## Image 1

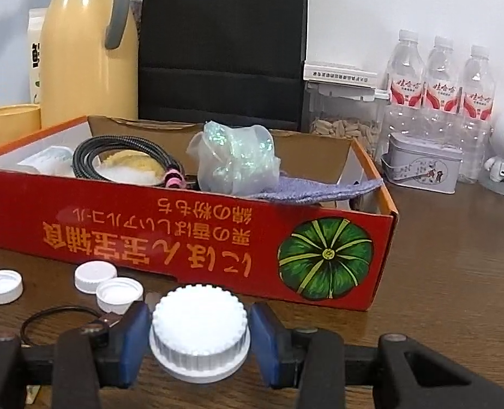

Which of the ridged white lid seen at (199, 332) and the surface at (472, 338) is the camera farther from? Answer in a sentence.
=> In this photo, of the ridged white lid seen at (199, 332) and the surface at (472, 338), the more distant one is the surface at (472, 338).
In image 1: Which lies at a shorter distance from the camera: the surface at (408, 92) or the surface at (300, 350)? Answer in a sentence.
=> Of the surface at (408, 92) and the surface at (300, 350), the lower depth value goes to the surface at (300, 350).
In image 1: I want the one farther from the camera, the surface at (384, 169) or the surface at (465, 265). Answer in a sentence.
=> Ranking the surface at (384, 169) and the surface at (465, 265) by depth, the farther comes out as the surface at (384, 169).
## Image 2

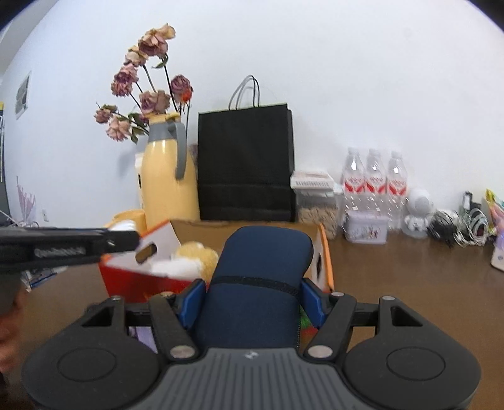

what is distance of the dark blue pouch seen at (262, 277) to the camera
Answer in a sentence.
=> Relative to the camera, the dark blue pouch seen at (262, 277) sits at a depth of 126 mm.
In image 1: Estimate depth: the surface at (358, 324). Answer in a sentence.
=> From the lens, the surface at (358, 324) is about 247 mm away.
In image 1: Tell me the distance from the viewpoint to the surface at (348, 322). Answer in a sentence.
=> The surface at (348, 322) lies at roughly 247 mm from the camera.
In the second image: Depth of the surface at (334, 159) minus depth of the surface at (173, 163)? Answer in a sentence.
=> The front-to-back separation from the surface at (173, 163) back to the surface at (334, 159) is 127 mm.
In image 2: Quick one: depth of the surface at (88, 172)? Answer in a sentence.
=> The camera sees the surface at (88, 172) at a depth of 891 mm.
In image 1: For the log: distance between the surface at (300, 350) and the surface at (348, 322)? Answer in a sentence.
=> The vector from the surface at (300, 350) to the surface at (348, 322) has a length of 163 mm.
